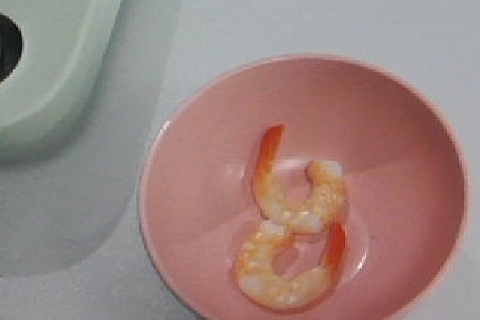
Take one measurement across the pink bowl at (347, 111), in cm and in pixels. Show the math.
True span: about 13.3 cm
Opposite edges: (139, 201), (465, 201)
Span in the image = 465 - 139 = 326 px
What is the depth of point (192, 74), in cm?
40.7
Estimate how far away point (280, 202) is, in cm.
35.0
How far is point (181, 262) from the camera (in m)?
0.31
